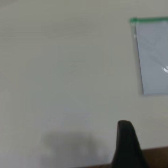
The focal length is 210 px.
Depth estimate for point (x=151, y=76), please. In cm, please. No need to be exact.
60
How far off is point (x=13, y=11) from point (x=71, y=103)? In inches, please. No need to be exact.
13
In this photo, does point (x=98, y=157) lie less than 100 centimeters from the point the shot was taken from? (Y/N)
Y
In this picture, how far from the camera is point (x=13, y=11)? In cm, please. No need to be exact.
64
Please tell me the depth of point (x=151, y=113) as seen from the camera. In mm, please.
578
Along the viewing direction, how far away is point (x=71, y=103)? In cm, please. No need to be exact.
58
